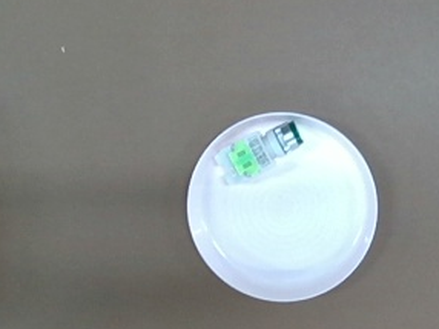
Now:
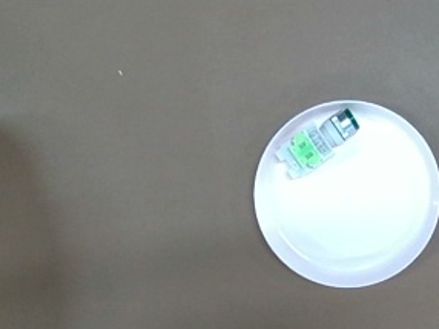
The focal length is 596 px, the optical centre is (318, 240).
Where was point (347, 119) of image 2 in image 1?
[290, 132]
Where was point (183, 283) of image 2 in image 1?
[107, 274]
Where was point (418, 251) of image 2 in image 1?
[349, 271]
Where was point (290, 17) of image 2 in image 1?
[247, 17]
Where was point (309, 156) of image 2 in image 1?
[247, 165]
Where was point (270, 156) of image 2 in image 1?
[209, 158]
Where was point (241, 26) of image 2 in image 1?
[195, 19]
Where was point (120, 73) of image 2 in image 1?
[62, 49]
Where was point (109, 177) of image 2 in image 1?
[41, 156]
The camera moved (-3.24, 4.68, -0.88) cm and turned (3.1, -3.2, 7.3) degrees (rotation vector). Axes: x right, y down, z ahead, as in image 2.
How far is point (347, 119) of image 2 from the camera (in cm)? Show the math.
In image 1: (290, 132)
Lens distortion: small
Without the rotation = (290, 132) rotated by (-3.1, 3.2, -7.3) degrees = (312, 167)
Disparity in y = 167 - 119 = 48 px
Pixels from centre = 167 - 240 = -73 px
Depth = (focal length × move down - pixels from centre × move ahead) / disparity = (596 × 4.68 - (-73) × (-0.88)) / 48 = (2789.28 - 64.24) / 48 = 2725.04 / 48 = 56.8 cm
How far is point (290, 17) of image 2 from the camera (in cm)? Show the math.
In image 1: (247, 17)
Lens distortion: small
Without the rotation = (247, 17) rotated by (-3.1, 3.2, -7.3) degrees = (256, 63)
Disparity in y = 63 - 17 = 46 px
Pixels from centre = 63 - 240 = -177 px
Depth = (focal length × move down - pixels from centre × move ahead) / disparity = (596 × 4.68 - (-177) × (-0.88)) / 46 = (2789.28 - 155.76) / 46 = 2633.52 / 46 = 57.3 cm
